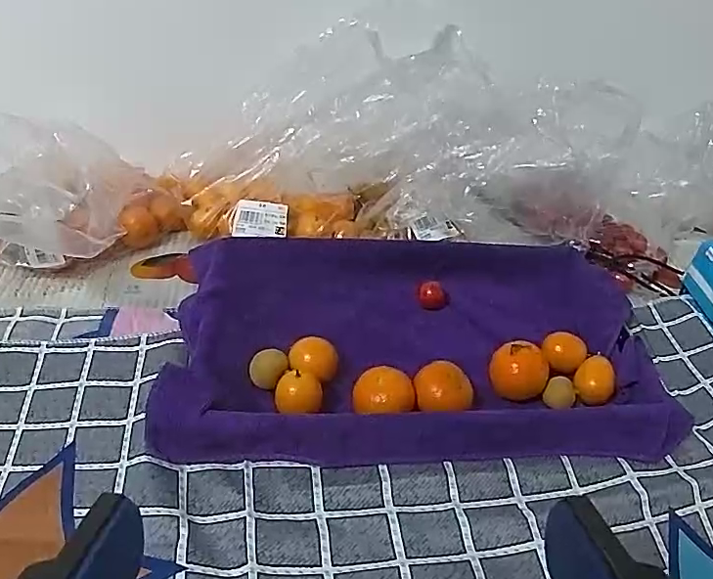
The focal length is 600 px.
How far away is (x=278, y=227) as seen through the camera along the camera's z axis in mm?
552

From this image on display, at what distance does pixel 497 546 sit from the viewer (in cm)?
32.8

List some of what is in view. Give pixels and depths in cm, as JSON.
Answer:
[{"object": "purple towel", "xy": [355, 290], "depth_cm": 51.5}]

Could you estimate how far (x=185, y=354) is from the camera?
0.434 meters

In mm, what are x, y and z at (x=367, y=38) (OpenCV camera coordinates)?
(10, -216, 486)

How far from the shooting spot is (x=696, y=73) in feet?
2.045

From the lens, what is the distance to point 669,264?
60.8cm

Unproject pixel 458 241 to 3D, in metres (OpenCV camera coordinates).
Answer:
(0.095, -0.046, 0.558)

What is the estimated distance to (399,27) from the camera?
1.881 ft

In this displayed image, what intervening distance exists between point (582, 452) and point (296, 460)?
0.642ft

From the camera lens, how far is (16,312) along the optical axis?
1.503ft

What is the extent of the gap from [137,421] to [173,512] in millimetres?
81

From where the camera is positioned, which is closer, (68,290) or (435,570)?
(435,570)

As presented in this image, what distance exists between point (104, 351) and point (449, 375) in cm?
26.2

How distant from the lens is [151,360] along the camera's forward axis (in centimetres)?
43.0

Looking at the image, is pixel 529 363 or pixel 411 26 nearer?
pixel 529 363

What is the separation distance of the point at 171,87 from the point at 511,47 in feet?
1.173

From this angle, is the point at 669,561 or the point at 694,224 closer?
the point at 669,561
